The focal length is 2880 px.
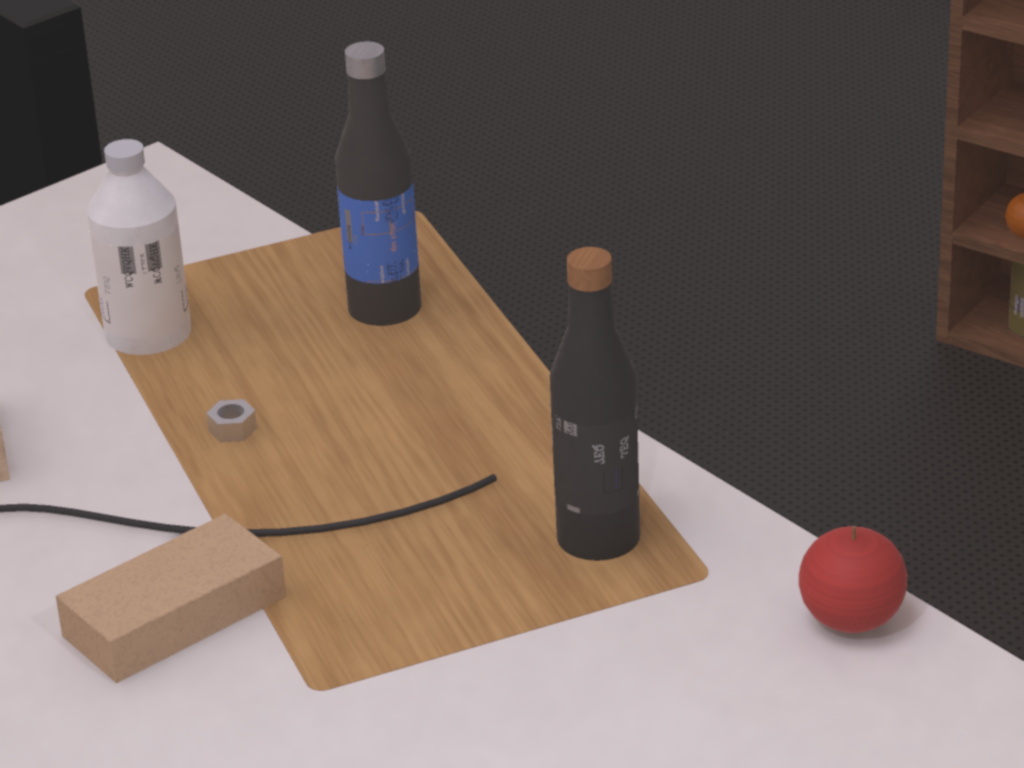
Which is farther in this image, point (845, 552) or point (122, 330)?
point (122, 330)

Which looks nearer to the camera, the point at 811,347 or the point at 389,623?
the point at 389,623

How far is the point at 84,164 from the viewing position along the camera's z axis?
11.286 feet

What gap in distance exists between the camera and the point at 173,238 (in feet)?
7.42

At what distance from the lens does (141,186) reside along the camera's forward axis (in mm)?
2235

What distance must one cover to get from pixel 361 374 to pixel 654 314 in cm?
180.6

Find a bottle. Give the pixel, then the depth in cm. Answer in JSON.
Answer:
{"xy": [137, 256], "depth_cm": 224.5}

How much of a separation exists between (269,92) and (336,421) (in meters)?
2.51

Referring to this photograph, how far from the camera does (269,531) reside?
2.08m

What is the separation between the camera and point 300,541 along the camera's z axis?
6.806 feet

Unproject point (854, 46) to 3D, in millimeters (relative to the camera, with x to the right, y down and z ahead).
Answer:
(558, -550, 4697)

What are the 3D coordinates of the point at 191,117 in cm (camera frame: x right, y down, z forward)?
(-51.0, -42.4, 459.0)

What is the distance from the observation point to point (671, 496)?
2.10 meters

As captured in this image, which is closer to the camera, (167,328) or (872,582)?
(872,582)

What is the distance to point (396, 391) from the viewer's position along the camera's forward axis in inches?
87.95

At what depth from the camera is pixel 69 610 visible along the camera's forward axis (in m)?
1.96

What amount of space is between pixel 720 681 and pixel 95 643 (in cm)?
42.2

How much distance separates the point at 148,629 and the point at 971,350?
216.6 cm
